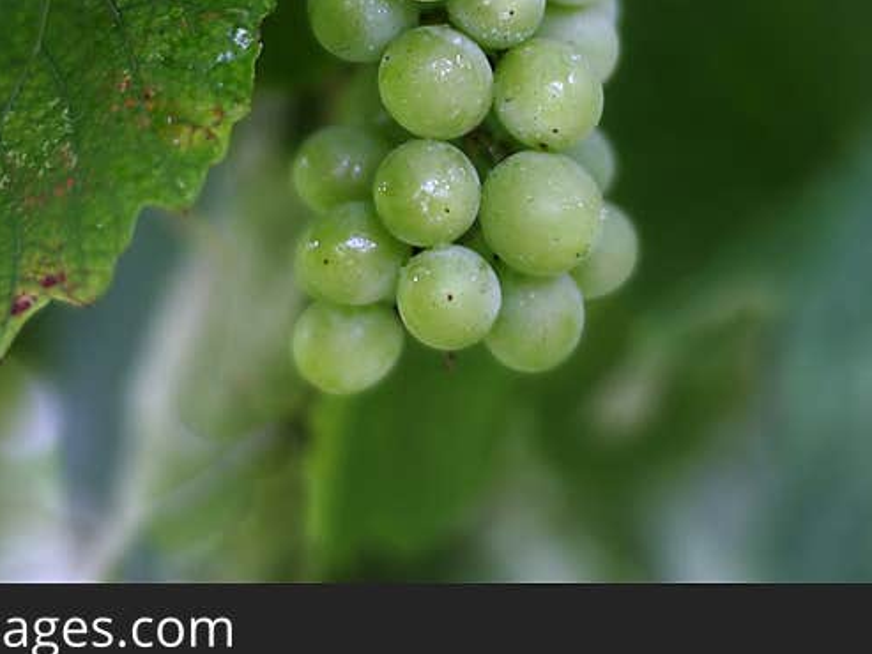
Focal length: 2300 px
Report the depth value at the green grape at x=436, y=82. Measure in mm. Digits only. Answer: 255
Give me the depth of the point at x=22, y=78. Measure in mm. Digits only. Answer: 267
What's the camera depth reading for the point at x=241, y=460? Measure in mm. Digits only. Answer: 419
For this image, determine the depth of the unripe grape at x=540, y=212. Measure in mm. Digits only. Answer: 256
